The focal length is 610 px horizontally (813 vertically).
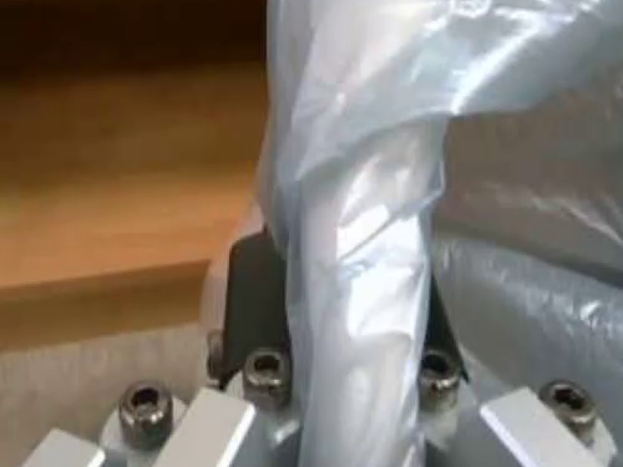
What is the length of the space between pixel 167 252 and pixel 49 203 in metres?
0.097

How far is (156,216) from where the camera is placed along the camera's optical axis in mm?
457

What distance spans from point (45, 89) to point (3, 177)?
0.093m

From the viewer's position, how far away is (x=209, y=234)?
0.456 m

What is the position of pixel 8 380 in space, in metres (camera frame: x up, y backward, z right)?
(-0.081, -0.435, -0.224)

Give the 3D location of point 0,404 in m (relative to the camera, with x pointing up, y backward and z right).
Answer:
(-0.092, -0.425, -0.224)

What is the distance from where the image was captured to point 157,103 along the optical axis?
534 millimetres

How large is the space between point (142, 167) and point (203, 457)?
427 millimetres

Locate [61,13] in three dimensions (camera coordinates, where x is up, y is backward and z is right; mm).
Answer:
(166, -587, -250)

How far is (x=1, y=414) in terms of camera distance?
421 millimetres

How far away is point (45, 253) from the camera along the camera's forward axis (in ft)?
1.375

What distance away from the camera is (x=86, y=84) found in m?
0.531

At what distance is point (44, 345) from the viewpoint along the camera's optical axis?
452mm

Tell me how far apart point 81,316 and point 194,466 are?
0.401 metres

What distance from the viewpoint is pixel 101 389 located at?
0.445 meters

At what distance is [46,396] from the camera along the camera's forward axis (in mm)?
433
